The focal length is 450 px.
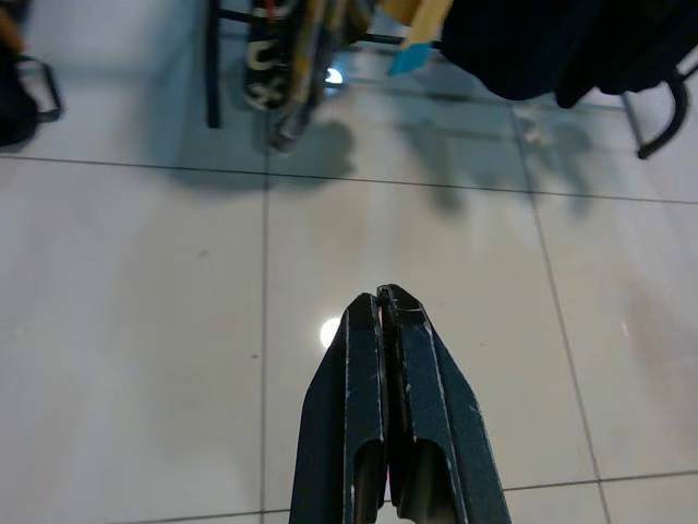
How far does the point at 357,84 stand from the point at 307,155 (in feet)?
0.771

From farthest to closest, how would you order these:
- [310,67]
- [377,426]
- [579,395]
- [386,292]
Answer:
[579,395] > [310,67] > [386,292] > [377,426]

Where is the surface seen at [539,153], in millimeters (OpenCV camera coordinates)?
(450, -254, 1075)

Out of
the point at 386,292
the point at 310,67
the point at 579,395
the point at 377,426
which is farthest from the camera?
the point at 579,395

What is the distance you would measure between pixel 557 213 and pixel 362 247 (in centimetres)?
47.9

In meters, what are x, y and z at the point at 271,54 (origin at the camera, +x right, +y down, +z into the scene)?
(-0.136, -0.334, 0.723)

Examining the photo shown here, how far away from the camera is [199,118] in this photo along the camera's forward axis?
902 mm

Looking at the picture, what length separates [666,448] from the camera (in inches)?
34.32

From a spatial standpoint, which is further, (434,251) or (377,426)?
(434,251)

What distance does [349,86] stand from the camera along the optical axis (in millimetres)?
1011

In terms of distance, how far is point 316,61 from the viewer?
62.4 centimetres

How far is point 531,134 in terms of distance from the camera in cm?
109.3

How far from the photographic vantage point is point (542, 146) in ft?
3.563

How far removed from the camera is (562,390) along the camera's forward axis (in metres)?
0.862

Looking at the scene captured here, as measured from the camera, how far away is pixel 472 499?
6.1cm

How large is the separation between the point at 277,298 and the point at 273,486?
0.309 m

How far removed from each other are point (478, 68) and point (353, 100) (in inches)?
11.47

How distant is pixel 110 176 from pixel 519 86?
0.768 metres

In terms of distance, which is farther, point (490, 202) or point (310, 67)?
point (490, 202)

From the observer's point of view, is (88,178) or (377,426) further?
(88,178)

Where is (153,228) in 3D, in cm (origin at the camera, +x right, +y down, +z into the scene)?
(-36.8, -5.4, 81.0)

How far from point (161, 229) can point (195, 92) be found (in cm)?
31.5

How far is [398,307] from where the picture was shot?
9.0 cm
